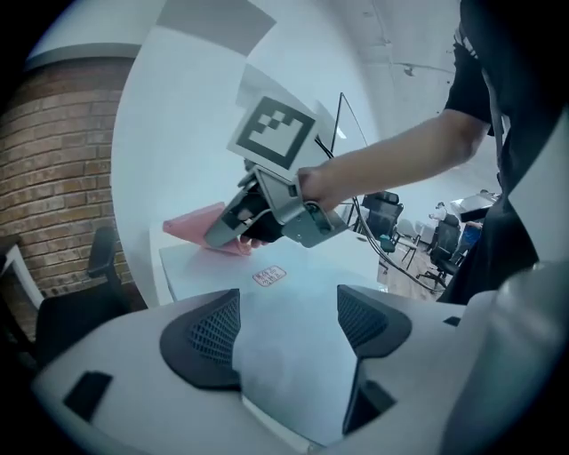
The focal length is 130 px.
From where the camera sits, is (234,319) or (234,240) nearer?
(234,319)

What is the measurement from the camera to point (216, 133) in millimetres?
417

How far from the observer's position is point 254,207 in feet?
0.437

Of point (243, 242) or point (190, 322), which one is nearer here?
point (190, 322)

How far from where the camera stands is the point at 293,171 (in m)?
0.104

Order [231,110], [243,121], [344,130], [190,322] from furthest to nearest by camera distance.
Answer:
[344,130]
[231,110]
[243,121]
[190,322]

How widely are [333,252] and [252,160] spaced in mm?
410

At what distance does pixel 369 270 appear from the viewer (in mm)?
360

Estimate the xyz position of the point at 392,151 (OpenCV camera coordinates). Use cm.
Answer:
(12.1, -8.6, 11.8)

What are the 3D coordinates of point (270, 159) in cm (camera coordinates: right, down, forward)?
(-1.3, -5.4, 10.1)

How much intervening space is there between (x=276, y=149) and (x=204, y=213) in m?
0.122

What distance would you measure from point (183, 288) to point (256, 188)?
0.137m

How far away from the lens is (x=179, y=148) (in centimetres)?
34.6

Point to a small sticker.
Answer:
[268, 275]

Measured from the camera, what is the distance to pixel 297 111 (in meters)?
0.093

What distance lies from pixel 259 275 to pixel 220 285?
0.188ft

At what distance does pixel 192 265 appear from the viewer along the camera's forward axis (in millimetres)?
160

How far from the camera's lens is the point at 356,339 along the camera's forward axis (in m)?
0.063
